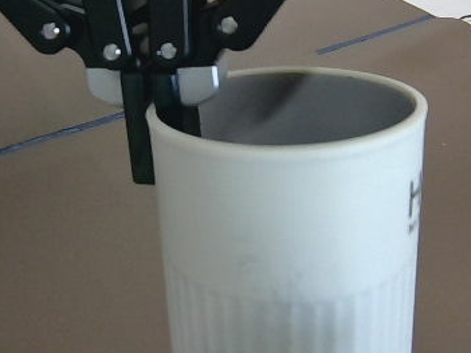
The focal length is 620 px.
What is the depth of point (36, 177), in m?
0.506
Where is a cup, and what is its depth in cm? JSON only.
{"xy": [289, 277], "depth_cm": 16.3}
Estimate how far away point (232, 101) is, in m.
0.222
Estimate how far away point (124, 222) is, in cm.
46.8
